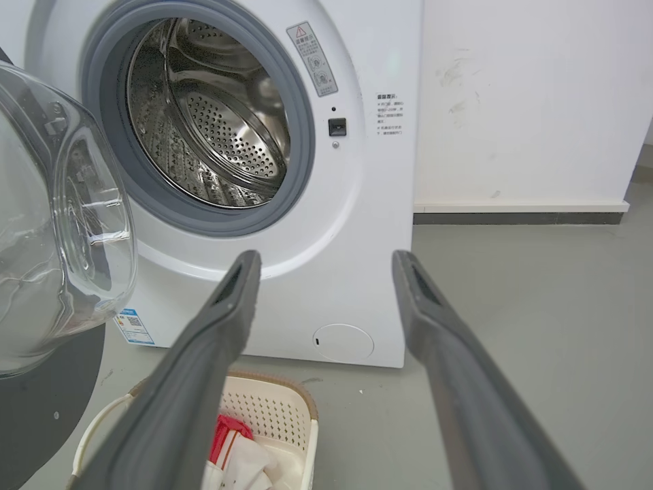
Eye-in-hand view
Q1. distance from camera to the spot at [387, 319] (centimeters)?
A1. 57.5 centimeters

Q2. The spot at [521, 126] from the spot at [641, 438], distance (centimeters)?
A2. 74.5 centimeters

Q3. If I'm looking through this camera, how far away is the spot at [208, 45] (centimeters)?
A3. 73.0 centimeters

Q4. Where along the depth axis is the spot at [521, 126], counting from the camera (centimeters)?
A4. 90.8 centimeters

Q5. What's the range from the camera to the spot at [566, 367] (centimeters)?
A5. 64.7 centimeters

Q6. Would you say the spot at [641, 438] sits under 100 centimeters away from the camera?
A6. Yes

